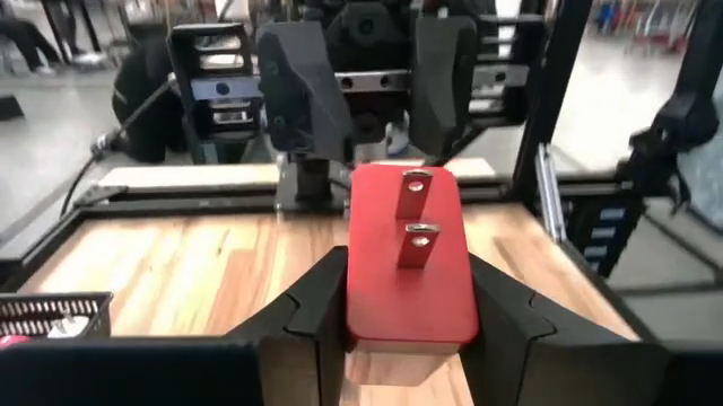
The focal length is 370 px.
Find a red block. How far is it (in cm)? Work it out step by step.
Location: (410, 303)
Endpoints: (349, 259), (468, 259)
Size in the image = 468 − 349 = 119 px
Actual size ≈ 2.8 cm
Distance = focal length × actual size / size in the image = 370 × 2.8 / 119 = 8.7 cm
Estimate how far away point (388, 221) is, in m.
0.089
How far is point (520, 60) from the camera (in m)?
0.194
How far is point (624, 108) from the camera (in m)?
3.292
